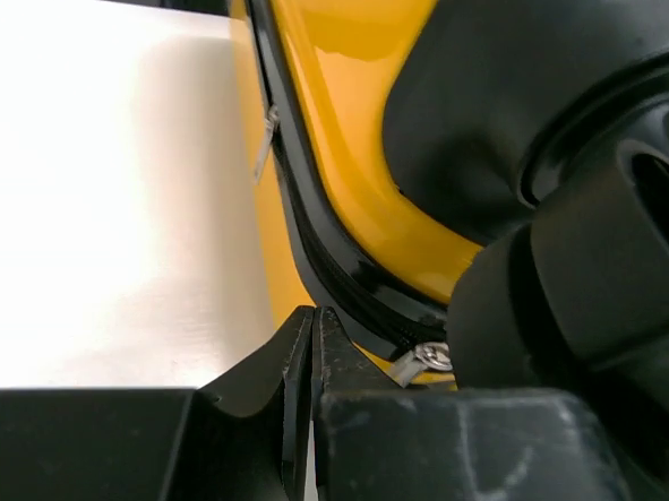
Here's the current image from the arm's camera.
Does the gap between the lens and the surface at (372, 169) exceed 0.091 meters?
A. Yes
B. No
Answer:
A. Yes
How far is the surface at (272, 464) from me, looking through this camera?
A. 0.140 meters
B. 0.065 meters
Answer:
B. 0.065 meters
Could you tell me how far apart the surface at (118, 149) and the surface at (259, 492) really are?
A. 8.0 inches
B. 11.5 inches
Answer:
B. 11.5 inches
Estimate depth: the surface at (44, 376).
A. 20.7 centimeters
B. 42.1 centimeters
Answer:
A. 20.7 centimeters
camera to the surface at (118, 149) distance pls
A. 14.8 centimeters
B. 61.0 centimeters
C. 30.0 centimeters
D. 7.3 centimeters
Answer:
C. 30.0 centimeters
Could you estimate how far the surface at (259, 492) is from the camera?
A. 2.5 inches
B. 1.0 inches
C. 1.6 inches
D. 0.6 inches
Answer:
A. 2.5 inches
